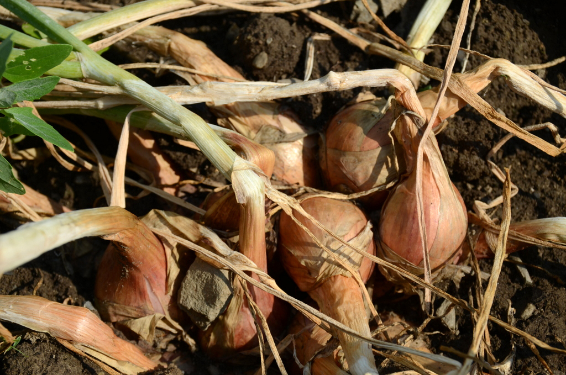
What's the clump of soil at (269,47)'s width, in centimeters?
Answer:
3.3 centimeters.
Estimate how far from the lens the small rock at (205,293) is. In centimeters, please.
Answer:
24.2 centimeters.
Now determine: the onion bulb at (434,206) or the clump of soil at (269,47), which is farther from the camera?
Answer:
The clump of soil.
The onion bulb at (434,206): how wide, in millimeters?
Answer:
35 millimeters.
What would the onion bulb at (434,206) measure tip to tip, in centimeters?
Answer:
6.7 centimeters.
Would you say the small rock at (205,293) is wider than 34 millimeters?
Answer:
No.
